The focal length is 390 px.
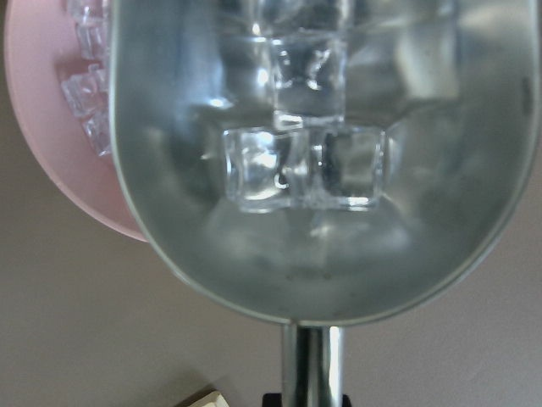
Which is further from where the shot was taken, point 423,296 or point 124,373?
point 124,373

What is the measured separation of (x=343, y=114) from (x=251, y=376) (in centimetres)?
25.3

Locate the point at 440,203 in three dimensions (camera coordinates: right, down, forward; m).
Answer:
(0.043, 0.000, 0.099)

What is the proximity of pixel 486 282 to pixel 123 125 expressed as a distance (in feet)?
0.931

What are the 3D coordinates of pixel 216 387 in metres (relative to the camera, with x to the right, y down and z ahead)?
(-0.043, 0.143, 0.302)

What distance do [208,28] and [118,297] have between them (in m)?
0.252

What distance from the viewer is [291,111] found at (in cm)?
10.6

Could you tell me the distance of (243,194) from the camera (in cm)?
10.5

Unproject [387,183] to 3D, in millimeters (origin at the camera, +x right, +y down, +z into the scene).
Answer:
(31, -5, 105)

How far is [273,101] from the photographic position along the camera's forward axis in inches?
4.21

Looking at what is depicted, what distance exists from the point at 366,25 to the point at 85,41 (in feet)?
0.604

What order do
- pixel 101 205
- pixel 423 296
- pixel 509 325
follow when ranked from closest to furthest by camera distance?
pixel 423 296
pixel 101 205
pixel 509 325

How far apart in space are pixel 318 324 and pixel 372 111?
58mm

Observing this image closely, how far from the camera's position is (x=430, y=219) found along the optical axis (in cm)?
9.9

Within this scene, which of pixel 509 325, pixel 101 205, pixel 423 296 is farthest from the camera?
pixel 509 325

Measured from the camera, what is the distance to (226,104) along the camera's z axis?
10.6cm

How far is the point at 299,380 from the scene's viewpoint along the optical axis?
4.18 inches

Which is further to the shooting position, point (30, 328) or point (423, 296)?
point (30, 328)

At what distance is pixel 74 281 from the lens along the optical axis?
0.990ft

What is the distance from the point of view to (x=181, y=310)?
0.299 metres

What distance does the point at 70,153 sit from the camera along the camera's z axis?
21.6cm

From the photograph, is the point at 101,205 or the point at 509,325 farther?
the point at 509,325

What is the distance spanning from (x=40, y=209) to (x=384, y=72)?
0.286m
